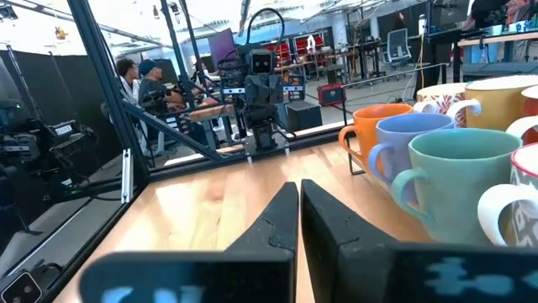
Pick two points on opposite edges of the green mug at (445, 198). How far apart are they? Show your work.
Real size ≈ 12.7 cm
Endpoints: (432, 237), (471, 128)
Size in pixels = √((471 − 432)² + (237 − 128)²) = 116 px
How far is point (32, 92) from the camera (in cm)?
323.3
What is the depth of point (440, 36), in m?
3.20
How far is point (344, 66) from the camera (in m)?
5.23
